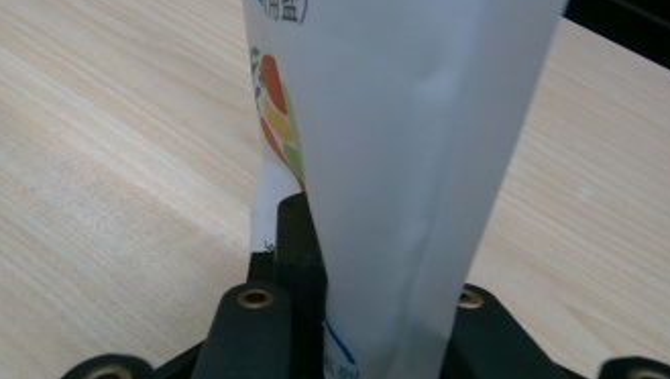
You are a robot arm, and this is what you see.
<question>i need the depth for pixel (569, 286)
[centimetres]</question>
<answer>Estimated at 20.1 centimetres.</answer>
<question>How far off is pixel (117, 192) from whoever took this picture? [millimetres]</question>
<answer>Somewhere near 159 millimetres.</answer>
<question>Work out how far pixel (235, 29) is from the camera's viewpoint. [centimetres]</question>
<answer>It's roughly 25.5 centimetres from the lens.</answer>
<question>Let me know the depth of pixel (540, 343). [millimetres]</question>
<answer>The depth is 177 millimetres.</answer>
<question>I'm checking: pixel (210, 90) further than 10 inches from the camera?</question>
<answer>No</answer>
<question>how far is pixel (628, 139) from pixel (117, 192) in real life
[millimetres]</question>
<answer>About 315 millimetres.</answer>
